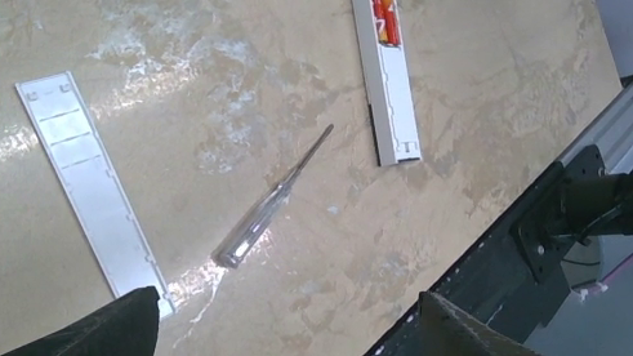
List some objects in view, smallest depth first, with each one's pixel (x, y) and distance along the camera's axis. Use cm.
1. white rectangular plastic cover: [66, 130]; 27.3 cm
2. clear screwdriver: [240, 241]; 32.9 cm

